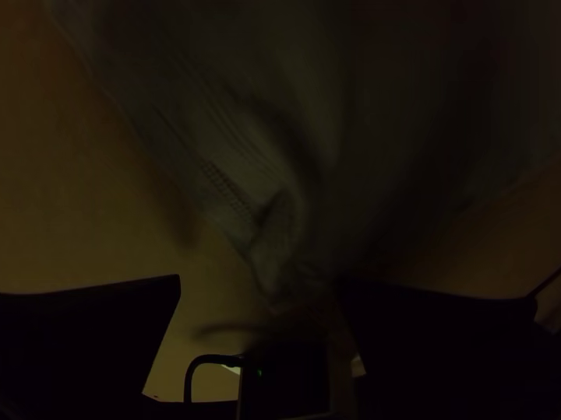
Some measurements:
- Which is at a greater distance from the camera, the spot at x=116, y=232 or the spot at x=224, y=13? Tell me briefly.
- The farther one is the spot at x=116, y=232.
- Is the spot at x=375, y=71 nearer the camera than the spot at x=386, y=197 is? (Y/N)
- Y
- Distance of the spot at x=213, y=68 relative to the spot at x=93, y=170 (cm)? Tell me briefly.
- approx 6.6 cm
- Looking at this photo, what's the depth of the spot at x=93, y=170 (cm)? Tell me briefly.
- 9.2 cm.
